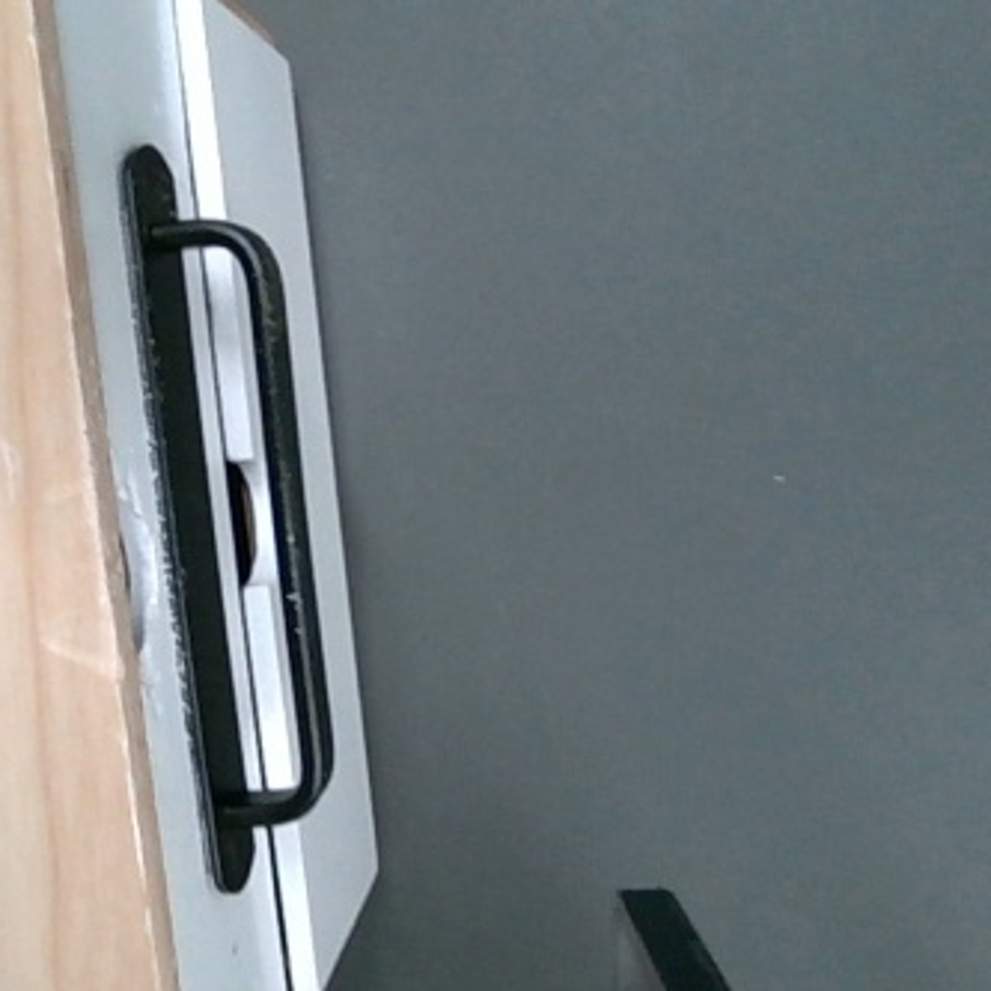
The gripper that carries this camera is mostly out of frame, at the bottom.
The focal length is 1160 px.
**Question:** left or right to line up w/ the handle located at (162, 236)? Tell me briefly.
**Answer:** left

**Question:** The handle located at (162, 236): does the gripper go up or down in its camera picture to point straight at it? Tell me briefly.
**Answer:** Nudge it up.

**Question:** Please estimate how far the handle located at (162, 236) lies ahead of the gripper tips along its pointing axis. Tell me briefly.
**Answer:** 14.5cm.

